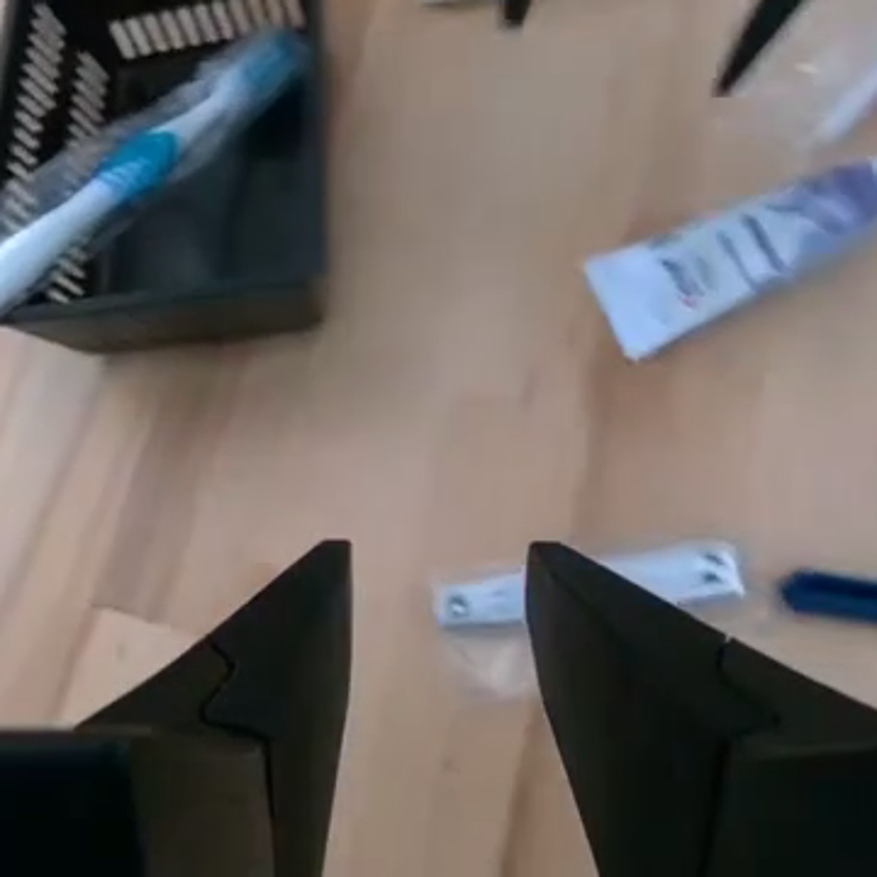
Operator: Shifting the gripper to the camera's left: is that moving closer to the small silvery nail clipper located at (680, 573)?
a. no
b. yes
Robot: a.
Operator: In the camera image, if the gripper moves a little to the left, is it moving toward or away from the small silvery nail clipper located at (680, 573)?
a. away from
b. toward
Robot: a.
